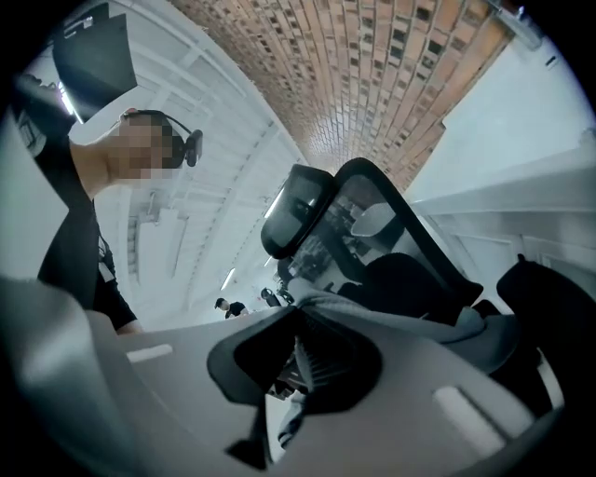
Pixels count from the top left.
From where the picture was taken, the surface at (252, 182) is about 2.43m away.
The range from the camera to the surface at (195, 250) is 2.42m.
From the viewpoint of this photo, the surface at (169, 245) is 1.63m away.
